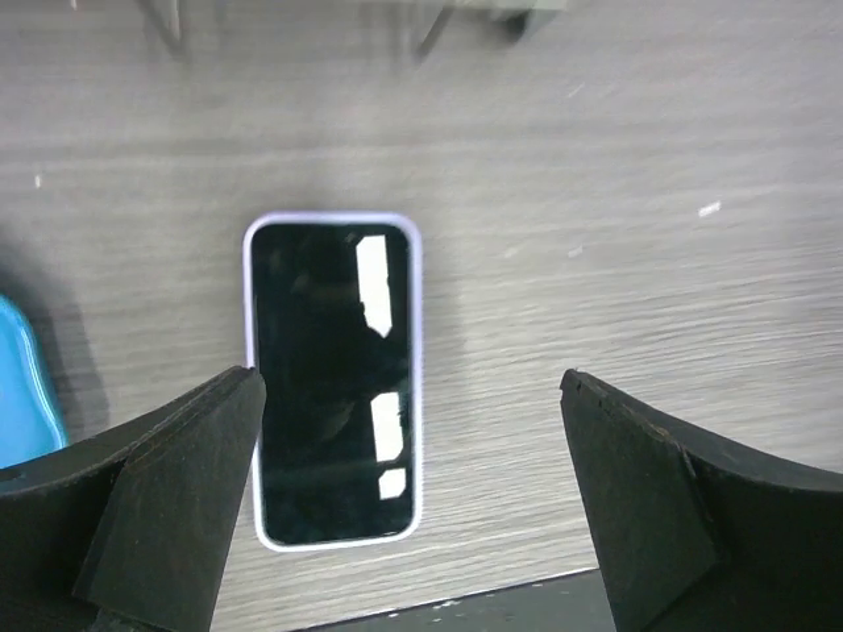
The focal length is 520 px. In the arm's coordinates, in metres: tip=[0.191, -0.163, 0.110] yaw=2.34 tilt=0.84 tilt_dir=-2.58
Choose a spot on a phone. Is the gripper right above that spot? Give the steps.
Phone: at (336, 382)
Where the gripper would land: (371, 349)
Offset right in the image ≈ -0.015 m
Offset up in the image ≈ -0.014 m
Image right, in the arm's axes = (cos(yaw), sin(yaw)) = (cos(2.34), sin(2.34)) = (-0.696, 0.718)
Image up, in the arm's axes = (-sin(yaw), cos(yaw)) = (-0.718, -0.696)
Move = offset right × image right + offset up × image up = -0.015 × (-0.696, 0.718) + (-0.014) × (-0.718, -0.696) = (0.020, -0.001) m
Target = tip + move = (0.191, -0.163) + (0.020, -0.001) = (0.211, -0.164) m
Length of the move = √(0.020² + (-0.001)²) = 0.02002 m
Lined up (within 0.02 m)? 0.02002 ≥ 0.02, so no
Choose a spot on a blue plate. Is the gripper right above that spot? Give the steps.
Blue plate: at (27, 382)
Where the gripper would land: (371, 349)
Offset right in the image ≈ -0.134 m
Offset up in the image ≈ -0.009 m
Image right, in the arm's axes = (cos(yaw), sin(yaw)) = (cos(2.34), sin(2.34)) = (-0.696, 0.718)
Image up, in the arm's axes = (-sin(yaw), cos(yaw)) = (-0.718, -0.696)
Move = offset right × image right + offset up × image up = -0.134 × (-0.696, 0.718) + (-0.009) × (-0.718, -0.696) = (0.100, -0.090) m
Target = tip + move = (0.191, -0.163) + (0.100, -0.090) = (0.291, -0.253) m
Length of the move = √(0.100² + (-0.090)²) = 0.135 m
Lined up (within 0.02 m)? 0.135 ≥ 0.02, so no
